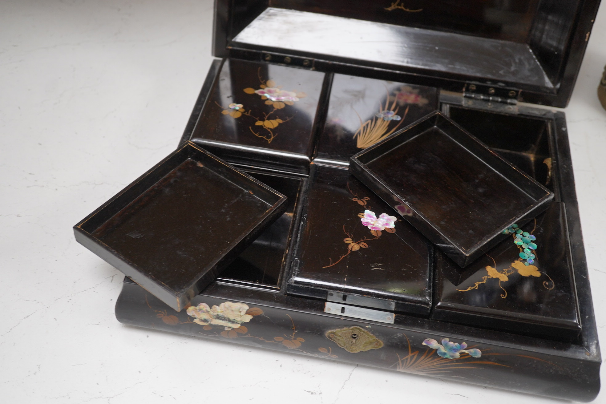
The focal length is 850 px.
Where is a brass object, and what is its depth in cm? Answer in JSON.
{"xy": [354, 339], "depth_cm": 54.7}
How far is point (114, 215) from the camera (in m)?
0.579
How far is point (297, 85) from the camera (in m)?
0.666
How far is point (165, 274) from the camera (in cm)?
54.5
